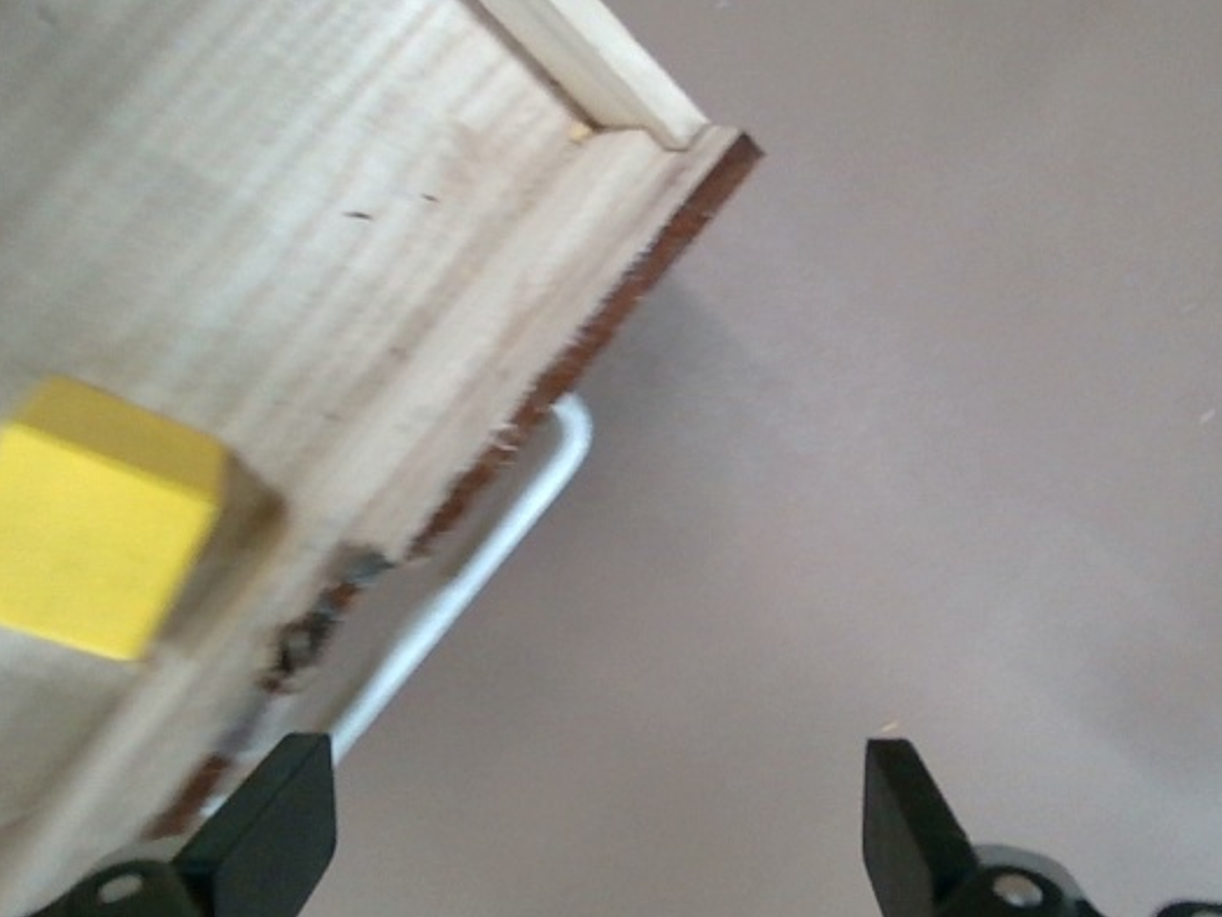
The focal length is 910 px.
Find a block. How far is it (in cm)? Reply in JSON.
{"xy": [66, 521], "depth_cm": 20.9}
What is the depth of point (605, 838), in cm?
48.9
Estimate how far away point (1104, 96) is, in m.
0.47
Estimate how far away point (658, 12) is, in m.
0.39
